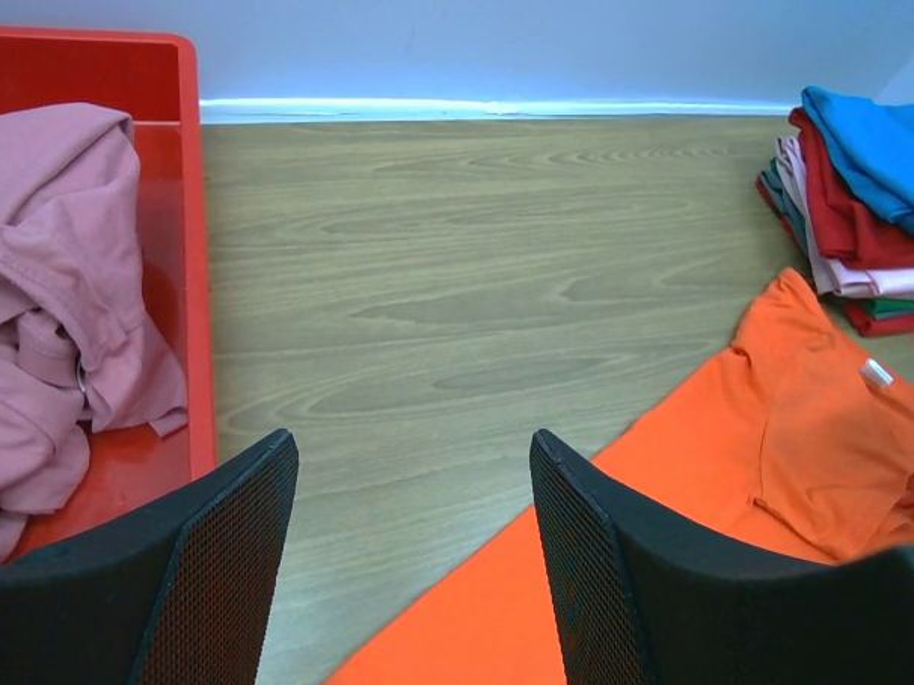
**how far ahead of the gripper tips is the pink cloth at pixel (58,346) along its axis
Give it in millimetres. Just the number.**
142

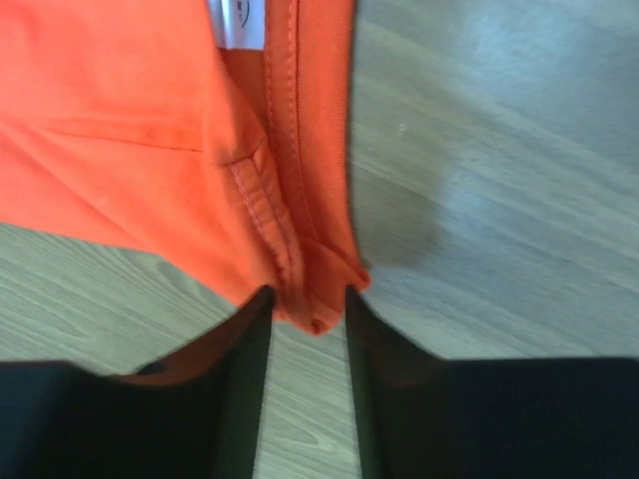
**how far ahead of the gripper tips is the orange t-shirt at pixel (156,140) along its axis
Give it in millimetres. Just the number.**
46

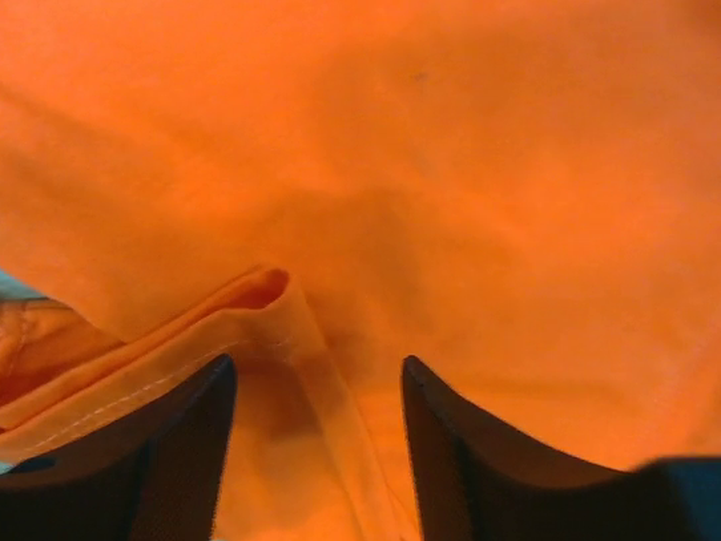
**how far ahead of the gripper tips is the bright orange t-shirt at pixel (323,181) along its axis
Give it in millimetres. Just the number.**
46

